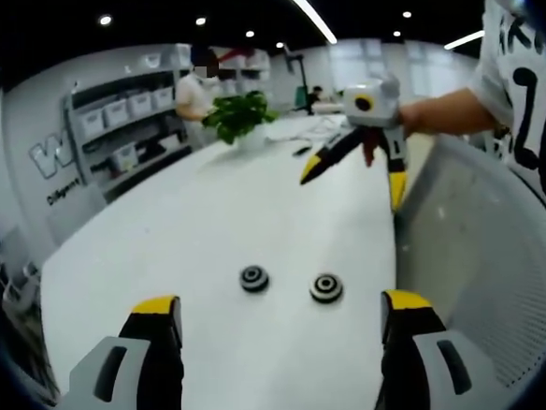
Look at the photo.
Is point (237, 276) set back farther from the camera than point (324, 296)?
Yes.

How far apart, point to point, are point (196, 233) and point (439, 282)? [centimeters]
I get 46.2 centimeters.

I want to know how far point (337, 352) is from point (298, 232). [centimeters]
Around 22.8 centimeters, point to point.

Tell me whether point (337, 352) is closer to the camera than point (445, 184).
Yes.

Could you estimate how far point (196, 233) is from the camera? [centimeters]
Around 42.6 centimeters.

